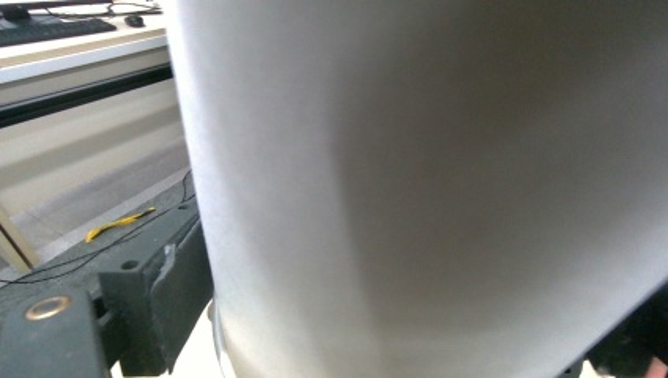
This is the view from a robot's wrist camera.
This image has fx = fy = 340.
camera-nearest of the surface at (90, 189) and the surface at (48, 169) = surface at (48, 169)
the surface at (85, 221) distance from viewpoint (m) = 1.49
depth reading for the surface at (101, 95) (m) = 0.90
the surface at (55, 200) z-depth (m) = 1.55
depth at the surface at (87, 263) (m) = 1.31
the surface at (62, 85) observed depth (m) = 1.04
distance between the surface at (90, 189) and the surface at (87, 263) (m) = 0.49
